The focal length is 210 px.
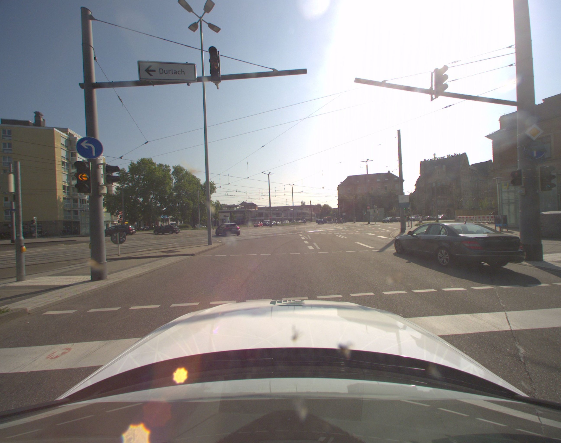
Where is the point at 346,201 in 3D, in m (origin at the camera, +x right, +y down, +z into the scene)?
(23.12, -6.98, 77.86)

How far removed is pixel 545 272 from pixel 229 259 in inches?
387

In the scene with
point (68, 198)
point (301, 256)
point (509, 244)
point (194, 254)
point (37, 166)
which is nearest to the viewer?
point (509, 244)

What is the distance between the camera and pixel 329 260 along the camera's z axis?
8052 mm

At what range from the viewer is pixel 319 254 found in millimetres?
9458

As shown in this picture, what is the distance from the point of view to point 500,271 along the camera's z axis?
5.90m

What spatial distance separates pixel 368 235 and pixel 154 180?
53.2m

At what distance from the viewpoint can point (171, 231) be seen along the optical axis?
108ft

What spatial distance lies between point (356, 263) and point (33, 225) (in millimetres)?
65777

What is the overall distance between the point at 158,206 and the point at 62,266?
60.2 meters

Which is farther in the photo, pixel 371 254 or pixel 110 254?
pixel 110 254

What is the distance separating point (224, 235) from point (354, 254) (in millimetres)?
18930

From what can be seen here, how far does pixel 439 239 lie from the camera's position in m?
6.95

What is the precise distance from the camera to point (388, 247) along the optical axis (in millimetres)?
11555

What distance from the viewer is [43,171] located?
44.2 metres

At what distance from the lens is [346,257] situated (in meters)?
8.71

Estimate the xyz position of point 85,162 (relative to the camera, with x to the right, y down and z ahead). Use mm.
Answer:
(-5213, -1504, 5494)

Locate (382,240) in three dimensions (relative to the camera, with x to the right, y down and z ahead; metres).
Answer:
(6.95, 1.44, 14.96)

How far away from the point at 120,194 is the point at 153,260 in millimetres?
59133

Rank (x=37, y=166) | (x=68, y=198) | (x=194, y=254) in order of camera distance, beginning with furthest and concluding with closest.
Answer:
(x=68, y=198), (x=37, y=166), (x=194, y=254)

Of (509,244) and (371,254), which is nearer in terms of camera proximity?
(509,244)

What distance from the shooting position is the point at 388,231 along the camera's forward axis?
23.7m

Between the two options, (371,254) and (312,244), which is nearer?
(371,254)
